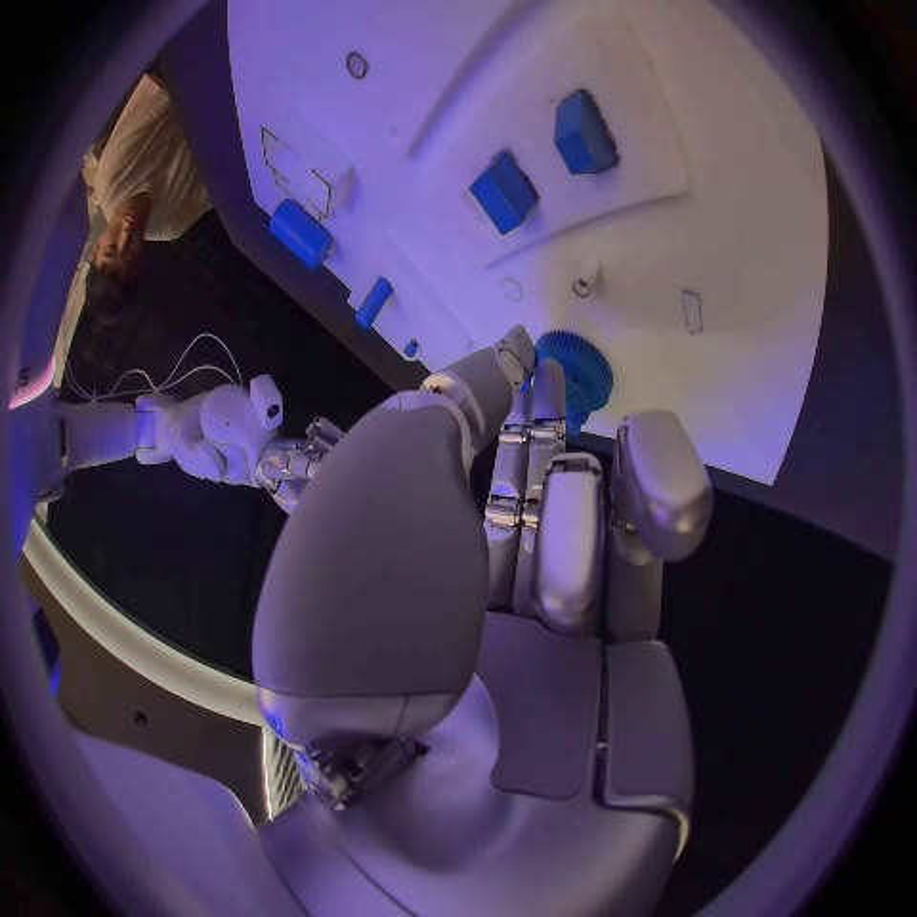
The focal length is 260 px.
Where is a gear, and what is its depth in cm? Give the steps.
Position in the image: (570, 373)
Edge pixels: (561, 330), (593, 410)
Span in pixels = sqrt((593 - 561)**2 + (410 - 330)**2) = 86 px
Actual span ~ 4.9 cm
Depth = focal length * actual span / span in pixels = 260 * 4.9 / 86 = 14.8 cm
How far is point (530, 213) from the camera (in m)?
0.091
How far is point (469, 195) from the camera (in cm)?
9.9
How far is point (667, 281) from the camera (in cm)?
8.1
